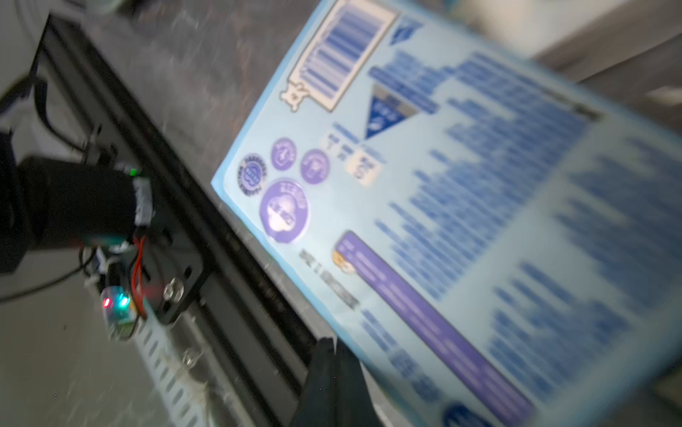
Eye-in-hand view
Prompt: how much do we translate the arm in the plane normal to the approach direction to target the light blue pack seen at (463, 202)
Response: right by 3.7 cm, then up by 5.9 cm

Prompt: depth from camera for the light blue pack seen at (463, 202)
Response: 7.0 cm

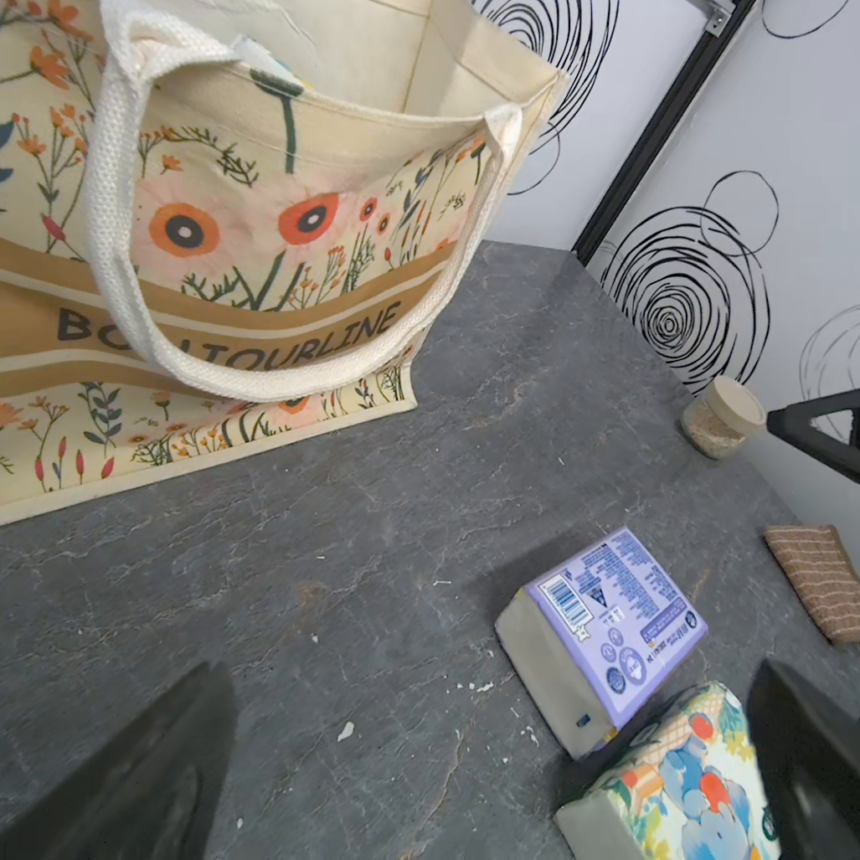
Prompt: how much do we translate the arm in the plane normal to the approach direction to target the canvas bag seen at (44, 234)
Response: left by 18.9 cm, then up by 2.7 cm

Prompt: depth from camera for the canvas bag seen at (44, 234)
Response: 23.6 cm

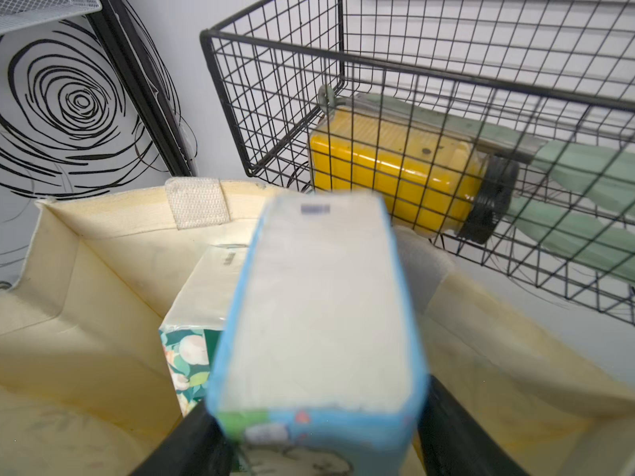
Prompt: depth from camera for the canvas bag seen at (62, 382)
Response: 18.6 cm

